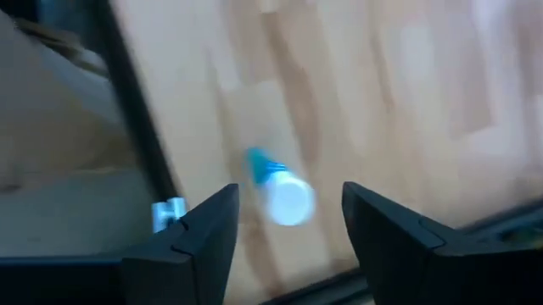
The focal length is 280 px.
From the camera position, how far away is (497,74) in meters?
0.242

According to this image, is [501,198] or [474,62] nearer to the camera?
[474,62]

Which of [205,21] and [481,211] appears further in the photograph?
[481,211]

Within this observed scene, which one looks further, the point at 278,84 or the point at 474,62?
the point at 474,62

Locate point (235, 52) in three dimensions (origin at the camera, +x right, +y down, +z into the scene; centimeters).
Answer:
(-2.6, -7.2, 20.4)

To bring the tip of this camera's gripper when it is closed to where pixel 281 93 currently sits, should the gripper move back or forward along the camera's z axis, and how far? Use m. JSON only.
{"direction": "forward", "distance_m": 0.105}

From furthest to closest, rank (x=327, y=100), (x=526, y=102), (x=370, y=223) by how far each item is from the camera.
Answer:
(x=526, y=102) > (x=327, y=100) > (x=370, y=223)

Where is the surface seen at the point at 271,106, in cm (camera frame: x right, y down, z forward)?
(0.2, -3.4, 21.4)

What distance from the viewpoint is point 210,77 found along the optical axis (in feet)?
0.669

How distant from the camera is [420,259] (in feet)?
0.204

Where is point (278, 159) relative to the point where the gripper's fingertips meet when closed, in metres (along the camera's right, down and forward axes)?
(-0.004, -0.010, 0.113)

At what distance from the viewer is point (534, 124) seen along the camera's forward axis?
0.837 feet

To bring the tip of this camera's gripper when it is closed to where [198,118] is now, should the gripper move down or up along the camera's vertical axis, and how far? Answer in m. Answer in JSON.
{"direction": "up", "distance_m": 0.042}

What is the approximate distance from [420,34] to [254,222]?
8.10 inches

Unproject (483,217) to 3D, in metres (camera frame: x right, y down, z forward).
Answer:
(0.206, 0.065, 0.263)

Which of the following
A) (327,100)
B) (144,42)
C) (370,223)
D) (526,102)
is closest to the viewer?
(370,223)

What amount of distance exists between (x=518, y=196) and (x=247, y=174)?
265 millimetres

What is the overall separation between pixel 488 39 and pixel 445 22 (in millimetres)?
44

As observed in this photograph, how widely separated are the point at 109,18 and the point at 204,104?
8.6 cm

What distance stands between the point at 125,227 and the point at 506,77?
1.161 feet

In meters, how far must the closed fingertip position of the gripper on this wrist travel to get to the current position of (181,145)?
0.127

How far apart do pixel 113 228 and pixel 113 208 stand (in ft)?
0.053

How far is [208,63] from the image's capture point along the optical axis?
202 mm

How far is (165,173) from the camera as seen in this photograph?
0.681ft

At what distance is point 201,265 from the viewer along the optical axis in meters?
0.062

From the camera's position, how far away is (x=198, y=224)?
70 mm

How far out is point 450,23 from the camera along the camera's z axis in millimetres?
227
